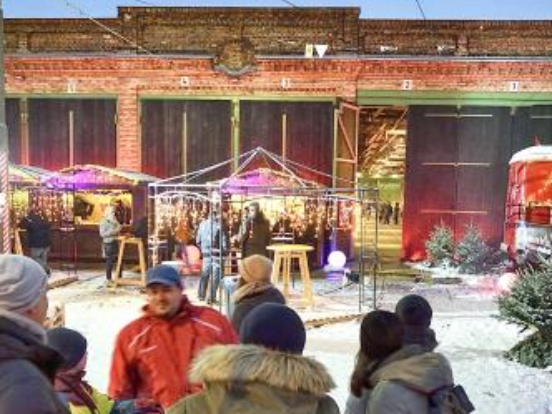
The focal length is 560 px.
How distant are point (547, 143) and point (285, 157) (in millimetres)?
7866

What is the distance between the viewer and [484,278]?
1501 centimetres

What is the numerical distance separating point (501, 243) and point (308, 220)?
605 centimetres

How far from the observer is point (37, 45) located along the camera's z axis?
59.5 feet

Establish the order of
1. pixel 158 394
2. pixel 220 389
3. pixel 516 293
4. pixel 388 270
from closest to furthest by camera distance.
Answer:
pixel 220 389, pixel 158 394, pixel 516 293, pixel 388 270

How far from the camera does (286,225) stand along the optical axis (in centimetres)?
1614

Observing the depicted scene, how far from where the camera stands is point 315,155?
16.8 metres

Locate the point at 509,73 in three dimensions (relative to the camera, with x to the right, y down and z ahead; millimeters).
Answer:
(6968, -3924, 15971)

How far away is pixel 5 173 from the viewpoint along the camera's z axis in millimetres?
8644

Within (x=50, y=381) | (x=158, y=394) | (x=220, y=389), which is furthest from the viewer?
(x=158, y=394)

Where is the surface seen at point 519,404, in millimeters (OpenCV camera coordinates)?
(2825, 2283, 6097)

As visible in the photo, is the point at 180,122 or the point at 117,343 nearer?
the point at 117,343

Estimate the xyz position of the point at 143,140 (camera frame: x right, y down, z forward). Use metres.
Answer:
(-3.92, -2.00, 17.51)

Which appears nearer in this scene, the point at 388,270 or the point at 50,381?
the point at 50,381

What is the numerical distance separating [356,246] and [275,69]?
6.97 metres

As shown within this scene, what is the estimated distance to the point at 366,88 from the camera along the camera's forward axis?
1666 cm

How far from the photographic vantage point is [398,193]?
1275 inches

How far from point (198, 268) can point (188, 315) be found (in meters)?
11.8

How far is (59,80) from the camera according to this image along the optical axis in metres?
17.8

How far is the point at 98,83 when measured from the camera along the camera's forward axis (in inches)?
692

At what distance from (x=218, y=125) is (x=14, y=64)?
640 cm

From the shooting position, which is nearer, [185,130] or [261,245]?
[261,245]

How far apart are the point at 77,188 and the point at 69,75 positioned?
160 inches
